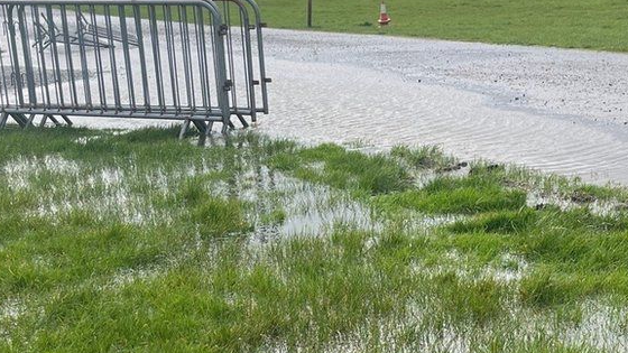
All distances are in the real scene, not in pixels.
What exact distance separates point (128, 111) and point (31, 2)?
5.76ft

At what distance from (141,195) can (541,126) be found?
15.8ft

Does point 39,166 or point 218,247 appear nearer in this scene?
point 218,247

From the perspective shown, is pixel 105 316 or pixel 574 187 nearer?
pixel 105 316

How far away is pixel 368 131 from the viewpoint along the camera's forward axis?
896cm

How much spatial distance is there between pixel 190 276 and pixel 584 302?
7.59ft

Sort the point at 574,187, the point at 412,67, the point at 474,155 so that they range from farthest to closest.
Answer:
1. the point at 412,67
2. the point at 474,155
3. the point at 574,187

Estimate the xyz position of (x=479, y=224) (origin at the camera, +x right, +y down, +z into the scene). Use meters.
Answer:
(1.20, 0.35, 5.38)

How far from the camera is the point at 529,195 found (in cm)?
609

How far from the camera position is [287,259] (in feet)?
16.0

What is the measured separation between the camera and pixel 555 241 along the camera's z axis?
488 centimetres

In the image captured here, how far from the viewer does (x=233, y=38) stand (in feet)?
66.4

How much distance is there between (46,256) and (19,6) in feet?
17.6

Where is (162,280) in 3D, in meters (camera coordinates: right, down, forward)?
(-0.90, 0.62, 4.55)

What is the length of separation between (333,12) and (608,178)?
77.9ft

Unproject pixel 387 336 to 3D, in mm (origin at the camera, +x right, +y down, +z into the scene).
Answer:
(377, 820, 3824)

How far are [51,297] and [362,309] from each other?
1774 millimetres

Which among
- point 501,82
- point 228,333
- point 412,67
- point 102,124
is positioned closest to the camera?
point 228,333

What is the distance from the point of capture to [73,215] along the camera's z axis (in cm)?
586

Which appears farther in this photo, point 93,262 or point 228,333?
point 93,262

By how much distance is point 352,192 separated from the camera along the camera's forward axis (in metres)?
6.40

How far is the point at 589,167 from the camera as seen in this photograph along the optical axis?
6.92 metres

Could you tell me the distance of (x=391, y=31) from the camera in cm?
2142
